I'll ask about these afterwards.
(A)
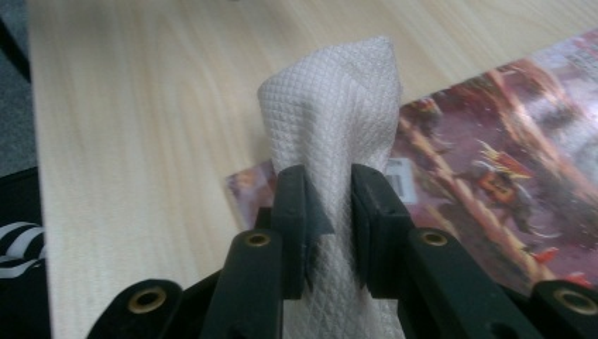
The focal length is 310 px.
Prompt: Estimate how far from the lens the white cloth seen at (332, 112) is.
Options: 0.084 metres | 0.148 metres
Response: 0.084 metres

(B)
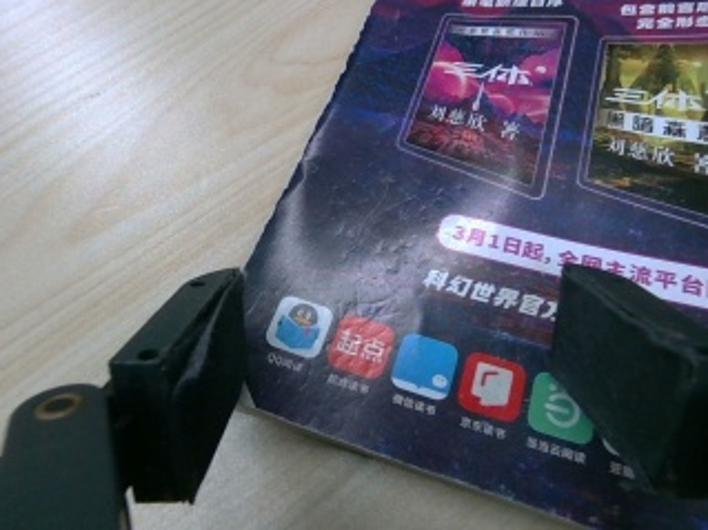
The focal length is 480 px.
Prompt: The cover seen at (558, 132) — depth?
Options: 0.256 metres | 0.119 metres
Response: 0.119 metres

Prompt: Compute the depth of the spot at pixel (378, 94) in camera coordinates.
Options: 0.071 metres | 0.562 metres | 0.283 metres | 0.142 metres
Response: 0.142 metres

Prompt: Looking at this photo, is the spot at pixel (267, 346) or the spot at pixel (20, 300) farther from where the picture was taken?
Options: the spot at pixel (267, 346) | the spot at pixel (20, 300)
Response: the spot at pixel (20, 300)

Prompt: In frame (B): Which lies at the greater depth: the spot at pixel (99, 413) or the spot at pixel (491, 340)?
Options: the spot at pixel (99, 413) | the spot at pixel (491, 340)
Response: the spot at pixel (491, 340)

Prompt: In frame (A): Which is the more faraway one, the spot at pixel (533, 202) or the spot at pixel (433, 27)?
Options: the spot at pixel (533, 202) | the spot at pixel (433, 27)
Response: the spot at pixel (433, 27)

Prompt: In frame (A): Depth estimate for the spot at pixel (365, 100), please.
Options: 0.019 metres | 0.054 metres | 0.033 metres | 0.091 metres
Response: 0.091 metres

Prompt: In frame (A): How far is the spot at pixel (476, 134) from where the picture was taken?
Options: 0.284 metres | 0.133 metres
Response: 0.133 metres

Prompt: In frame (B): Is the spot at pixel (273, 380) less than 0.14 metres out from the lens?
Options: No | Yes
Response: Yes

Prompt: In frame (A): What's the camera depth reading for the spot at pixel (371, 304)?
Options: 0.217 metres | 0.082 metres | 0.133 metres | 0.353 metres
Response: 0.082 metres

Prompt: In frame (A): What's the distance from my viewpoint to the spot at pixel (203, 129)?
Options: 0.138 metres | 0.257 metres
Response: 0.138 metres

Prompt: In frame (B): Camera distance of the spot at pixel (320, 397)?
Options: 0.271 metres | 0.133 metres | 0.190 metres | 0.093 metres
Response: 0.093 metres

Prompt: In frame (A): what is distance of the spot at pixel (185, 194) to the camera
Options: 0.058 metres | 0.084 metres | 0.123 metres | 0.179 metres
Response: 0.123 metres

